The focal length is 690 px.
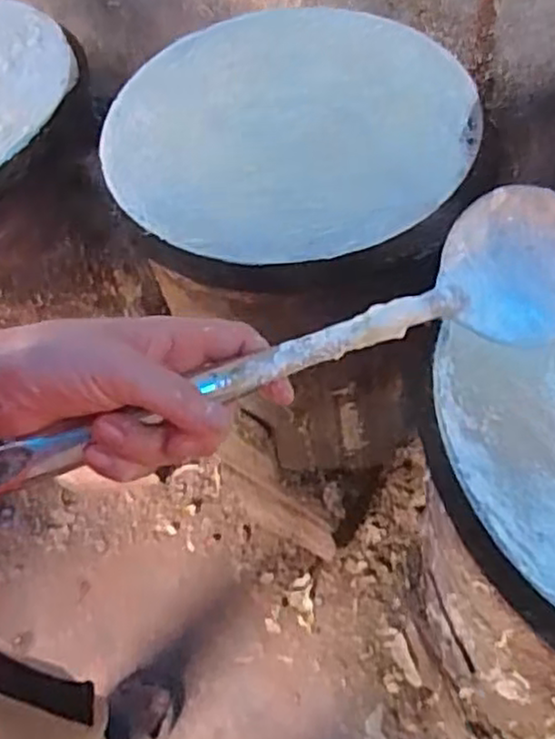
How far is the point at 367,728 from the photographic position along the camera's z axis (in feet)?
3.93

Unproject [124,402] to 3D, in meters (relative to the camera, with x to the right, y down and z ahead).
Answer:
(-0.065, 0.009, 0.316)

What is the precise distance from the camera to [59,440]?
33.4 cm

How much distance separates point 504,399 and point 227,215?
0.28m

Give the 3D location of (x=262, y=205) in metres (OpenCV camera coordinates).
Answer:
(-0.012, -0.150, 0.594)

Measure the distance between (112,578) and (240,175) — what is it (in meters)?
0.95

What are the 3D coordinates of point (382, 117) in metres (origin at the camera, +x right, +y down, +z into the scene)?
(0.103, -0.248, 0.627)

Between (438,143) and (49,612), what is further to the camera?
(49,612)

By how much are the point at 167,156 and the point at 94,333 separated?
0.38 m

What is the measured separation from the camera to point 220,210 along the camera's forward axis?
60.1 centimetres

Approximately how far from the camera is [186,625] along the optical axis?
4.301 feet

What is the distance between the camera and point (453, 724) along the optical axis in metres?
1.17

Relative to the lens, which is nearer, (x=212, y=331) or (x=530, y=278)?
(x=212, y=331)

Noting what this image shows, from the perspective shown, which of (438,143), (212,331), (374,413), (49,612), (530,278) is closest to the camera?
(212,331)

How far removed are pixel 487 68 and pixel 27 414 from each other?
2.866ft

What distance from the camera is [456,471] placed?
486 millimetres

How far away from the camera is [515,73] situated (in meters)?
0.92

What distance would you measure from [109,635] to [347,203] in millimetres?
1001

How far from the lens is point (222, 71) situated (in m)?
0.69

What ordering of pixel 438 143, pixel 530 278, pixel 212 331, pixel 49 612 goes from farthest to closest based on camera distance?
pixel 49 612 → pixel 438 143 → pixel 530 278 → pixel 212 331

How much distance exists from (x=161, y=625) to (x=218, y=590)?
10.9 centimetres

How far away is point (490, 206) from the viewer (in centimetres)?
39.8

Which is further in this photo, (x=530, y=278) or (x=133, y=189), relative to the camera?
(x=133, y=189)
